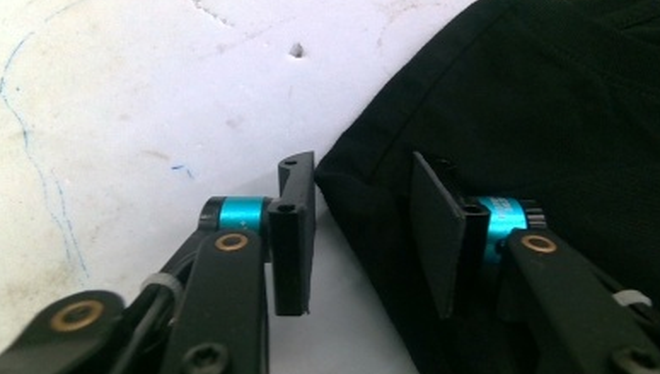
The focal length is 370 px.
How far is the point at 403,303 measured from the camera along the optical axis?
9.0 centimetres

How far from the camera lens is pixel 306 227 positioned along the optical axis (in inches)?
2.85

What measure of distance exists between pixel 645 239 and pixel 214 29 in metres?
0.148

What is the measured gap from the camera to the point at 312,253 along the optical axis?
10.5cm

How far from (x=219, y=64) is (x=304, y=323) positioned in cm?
9.2

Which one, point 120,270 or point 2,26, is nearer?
point 120,270

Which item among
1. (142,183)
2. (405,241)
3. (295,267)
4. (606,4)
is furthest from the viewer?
(606,4)

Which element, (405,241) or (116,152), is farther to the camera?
(116,152)

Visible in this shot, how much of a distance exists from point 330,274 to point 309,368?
2.5cm

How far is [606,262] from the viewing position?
0.296ft

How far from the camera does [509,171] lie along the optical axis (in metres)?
0.100

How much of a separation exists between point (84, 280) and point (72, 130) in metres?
0.049

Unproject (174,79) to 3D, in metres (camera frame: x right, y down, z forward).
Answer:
(-0.054, -0.037, 0.127)

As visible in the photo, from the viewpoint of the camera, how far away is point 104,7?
13.7 cm

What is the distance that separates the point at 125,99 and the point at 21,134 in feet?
0.107

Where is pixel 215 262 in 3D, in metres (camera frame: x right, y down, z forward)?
(-0.020, 0.013, 0.065)

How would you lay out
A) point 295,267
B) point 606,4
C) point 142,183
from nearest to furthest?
point 295,267, point 142,183, point 606,4

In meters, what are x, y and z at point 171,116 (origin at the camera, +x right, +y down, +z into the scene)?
(-0.052, -0.023, 0.122)

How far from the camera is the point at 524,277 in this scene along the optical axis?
6.3cm

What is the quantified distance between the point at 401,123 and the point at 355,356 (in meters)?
0.064

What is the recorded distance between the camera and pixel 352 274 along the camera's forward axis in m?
0.100

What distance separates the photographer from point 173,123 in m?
0.121

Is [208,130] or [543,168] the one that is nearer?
[543,168]
